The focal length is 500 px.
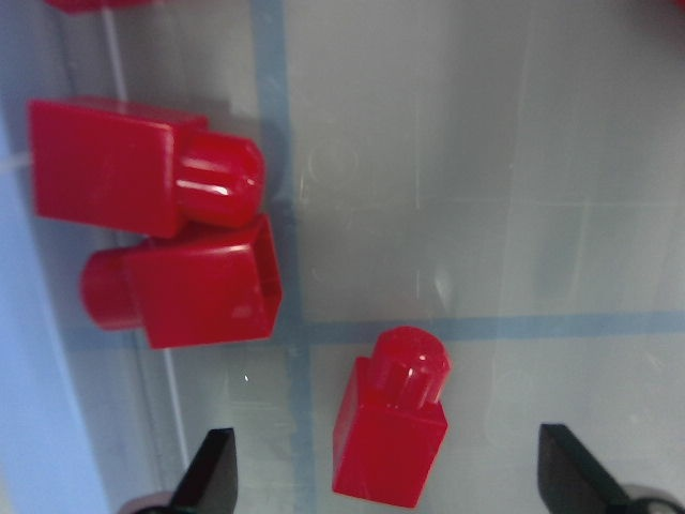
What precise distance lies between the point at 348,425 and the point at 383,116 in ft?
0.343

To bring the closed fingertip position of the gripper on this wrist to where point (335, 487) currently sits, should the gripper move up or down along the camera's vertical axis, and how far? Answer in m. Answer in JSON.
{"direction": "down", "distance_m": 0.021}

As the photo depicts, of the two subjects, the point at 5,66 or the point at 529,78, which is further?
the point at 529,78

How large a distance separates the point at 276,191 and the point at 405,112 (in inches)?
1.98

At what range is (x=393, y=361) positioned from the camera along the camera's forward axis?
6.43 inches

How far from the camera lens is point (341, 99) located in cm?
16.1

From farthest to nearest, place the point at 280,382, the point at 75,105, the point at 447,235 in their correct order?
the point at 280,382, the point at 447,235, the point at 75,105

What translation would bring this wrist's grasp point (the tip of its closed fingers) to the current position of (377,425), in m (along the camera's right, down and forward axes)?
(-0.002, -0.003, 0.002)

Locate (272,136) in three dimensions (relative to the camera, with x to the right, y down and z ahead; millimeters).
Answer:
(-24, -41, 164)

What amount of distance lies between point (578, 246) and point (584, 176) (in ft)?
0.086

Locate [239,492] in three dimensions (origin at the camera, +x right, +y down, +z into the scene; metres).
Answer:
(-0.047, 0.102, 0.218)

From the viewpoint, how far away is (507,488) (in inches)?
8.74

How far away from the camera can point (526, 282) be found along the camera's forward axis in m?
0.187

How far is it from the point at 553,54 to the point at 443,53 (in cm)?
3.5

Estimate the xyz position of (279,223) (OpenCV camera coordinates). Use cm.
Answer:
(-2.3, -1.3, 17.5)

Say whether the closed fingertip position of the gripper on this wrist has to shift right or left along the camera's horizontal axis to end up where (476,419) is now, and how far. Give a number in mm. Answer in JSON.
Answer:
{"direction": "right", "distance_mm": 43}

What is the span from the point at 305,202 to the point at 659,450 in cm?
18.9

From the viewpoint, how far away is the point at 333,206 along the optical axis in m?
0.174

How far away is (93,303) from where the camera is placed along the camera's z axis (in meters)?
0.147

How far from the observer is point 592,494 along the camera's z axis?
4.40 inches

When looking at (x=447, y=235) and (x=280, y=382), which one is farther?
(x=280, y=382)

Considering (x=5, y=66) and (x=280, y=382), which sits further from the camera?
(x=280, y=382)

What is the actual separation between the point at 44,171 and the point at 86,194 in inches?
0.45

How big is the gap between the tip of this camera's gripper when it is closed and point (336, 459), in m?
0.026

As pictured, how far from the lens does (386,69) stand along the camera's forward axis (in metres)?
0.158

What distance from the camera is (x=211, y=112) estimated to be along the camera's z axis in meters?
0.161

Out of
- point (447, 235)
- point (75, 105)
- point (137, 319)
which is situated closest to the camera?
point (75, 105)
